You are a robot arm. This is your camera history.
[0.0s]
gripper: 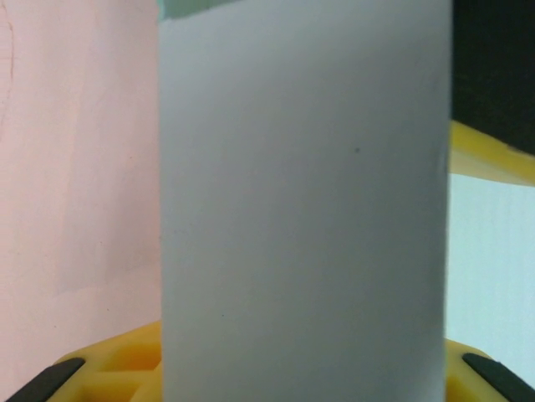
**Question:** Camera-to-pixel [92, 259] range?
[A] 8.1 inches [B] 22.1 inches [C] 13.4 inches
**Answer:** [A] 8.1 inches

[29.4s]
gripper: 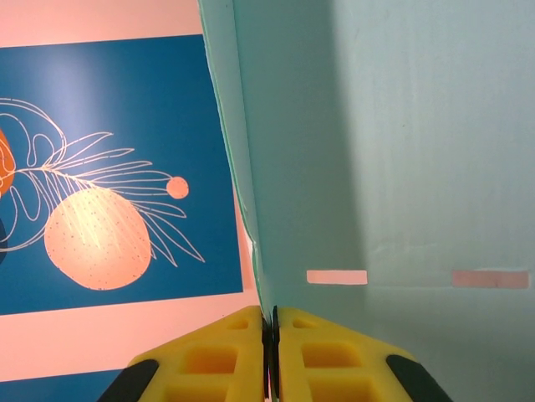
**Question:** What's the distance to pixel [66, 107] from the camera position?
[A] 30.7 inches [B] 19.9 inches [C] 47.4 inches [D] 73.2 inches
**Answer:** [B] 19.9 inches

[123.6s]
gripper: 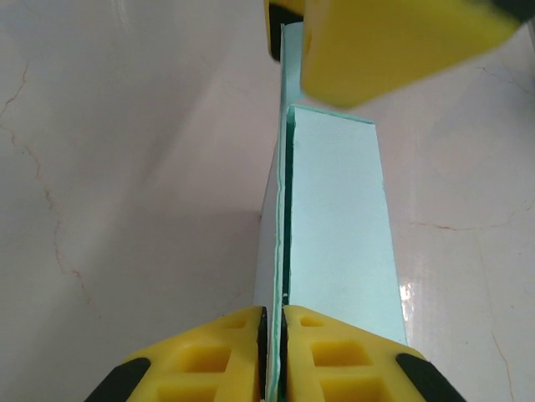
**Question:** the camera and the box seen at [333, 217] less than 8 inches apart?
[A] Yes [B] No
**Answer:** [A] Yes

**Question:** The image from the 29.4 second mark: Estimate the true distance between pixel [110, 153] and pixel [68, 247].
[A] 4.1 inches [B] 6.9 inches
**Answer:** [B] 6.9 inches

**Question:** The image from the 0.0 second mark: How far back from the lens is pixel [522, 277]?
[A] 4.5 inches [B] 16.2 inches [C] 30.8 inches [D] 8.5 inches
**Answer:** [A] 4.5 inches

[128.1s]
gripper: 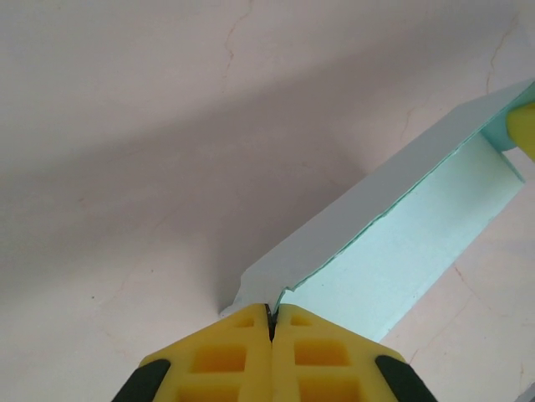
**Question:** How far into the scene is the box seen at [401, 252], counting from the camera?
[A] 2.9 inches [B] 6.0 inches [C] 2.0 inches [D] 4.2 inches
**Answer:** [B] 6.0 inches

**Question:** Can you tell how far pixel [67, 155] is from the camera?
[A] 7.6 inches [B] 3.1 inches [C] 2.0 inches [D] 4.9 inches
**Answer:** [A] 7.6 inches

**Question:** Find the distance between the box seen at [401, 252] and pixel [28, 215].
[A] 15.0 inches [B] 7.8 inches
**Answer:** [B] 7.8 inches

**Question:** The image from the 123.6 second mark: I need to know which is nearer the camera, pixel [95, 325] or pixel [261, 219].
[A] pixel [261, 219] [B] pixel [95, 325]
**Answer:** [B] pixel [95, 325]

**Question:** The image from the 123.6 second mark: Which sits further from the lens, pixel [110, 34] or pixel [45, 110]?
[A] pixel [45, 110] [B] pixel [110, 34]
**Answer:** [B] pixel [110, 34]

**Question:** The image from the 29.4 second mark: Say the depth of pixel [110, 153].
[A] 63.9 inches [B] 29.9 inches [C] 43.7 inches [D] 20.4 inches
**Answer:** [D] 20.4 inches

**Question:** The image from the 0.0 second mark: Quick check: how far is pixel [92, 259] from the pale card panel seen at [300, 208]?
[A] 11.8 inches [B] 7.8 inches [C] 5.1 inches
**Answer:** [B] 7.8 inches

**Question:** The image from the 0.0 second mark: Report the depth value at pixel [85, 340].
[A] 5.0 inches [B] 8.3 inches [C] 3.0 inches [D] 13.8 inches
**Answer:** [B] 8.3 inches

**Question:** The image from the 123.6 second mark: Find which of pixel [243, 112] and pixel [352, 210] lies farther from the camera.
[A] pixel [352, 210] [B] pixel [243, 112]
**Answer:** [B] pixel [243, 112]

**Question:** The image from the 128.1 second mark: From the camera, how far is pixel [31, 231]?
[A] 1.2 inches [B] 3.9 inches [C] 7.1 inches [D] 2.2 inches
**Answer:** [C] 7.1 inches

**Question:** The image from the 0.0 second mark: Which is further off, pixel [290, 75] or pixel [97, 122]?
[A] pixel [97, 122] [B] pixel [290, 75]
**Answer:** [A] pixel [97, 122]

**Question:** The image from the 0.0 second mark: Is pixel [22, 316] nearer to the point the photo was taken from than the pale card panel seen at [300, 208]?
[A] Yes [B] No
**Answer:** [B] No

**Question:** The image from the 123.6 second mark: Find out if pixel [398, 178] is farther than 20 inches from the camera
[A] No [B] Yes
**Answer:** [A] No

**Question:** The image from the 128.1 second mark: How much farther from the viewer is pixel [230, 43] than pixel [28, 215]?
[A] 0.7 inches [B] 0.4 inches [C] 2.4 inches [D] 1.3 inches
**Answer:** [C] 2.4 inches

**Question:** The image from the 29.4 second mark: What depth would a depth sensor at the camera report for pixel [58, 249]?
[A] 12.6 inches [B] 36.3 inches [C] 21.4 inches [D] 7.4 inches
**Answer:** [C] 21.4 inches

